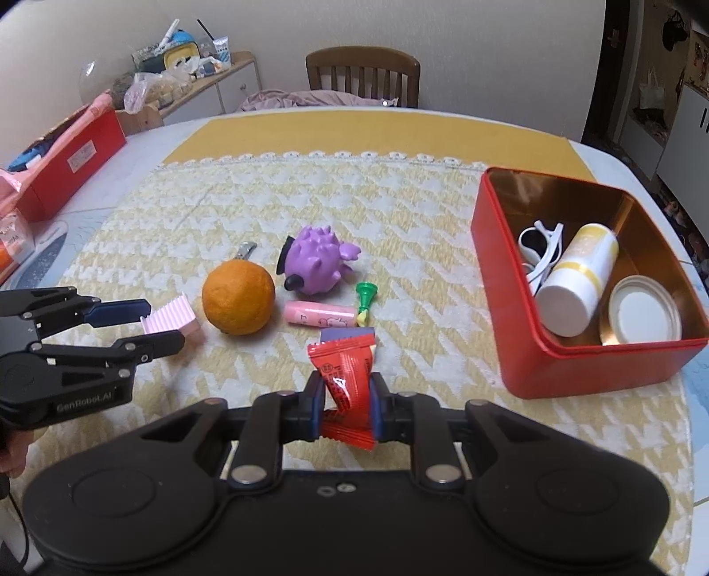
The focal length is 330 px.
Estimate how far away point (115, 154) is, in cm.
56.8
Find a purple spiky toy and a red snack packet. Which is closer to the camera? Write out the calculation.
Purple spiky toy: at (311, 261), depth: about 22.8 cm
Red snack packet: at (343, 363), depth: about 14.2 cm
Depths: 14.2 < 22.8
Closer to the camera: red snack packet
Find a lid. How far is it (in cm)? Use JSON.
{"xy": [631, 301], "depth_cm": 18.8}
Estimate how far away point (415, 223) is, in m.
0.31
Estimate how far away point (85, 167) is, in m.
0.49
